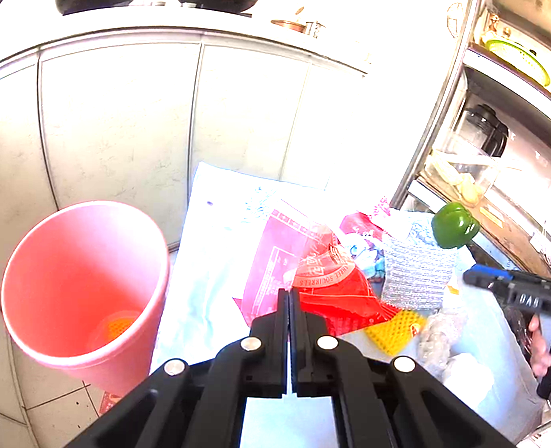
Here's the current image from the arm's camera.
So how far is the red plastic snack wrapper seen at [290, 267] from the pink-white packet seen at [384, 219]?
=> The distance is about 0.260m.
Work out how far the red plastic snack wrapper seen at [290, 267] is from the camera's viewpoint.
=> It's about 0.142m away.
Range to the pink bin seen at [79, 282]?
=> The depth is 0.290m.
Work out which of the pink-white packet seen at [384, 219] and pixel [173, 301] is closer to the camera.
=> Pixel [173, 301] is nearer.
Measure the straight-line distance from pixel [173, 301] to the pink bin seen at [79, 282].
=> It comes to 0.241m.
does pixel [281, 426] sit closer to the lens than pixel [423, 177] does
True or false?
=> True.
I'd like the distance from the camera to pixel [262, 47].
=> I'd estimate 0.567m.
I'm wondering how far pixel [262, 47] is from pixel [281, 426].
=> The distance is about 0.781m.
